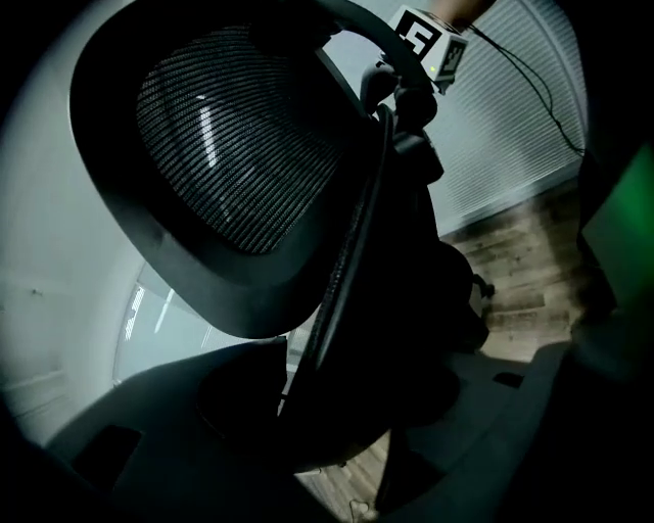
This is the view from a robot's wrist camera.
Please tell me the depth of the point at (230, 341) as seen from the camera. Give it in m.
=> About 1.33 metres from the camera.
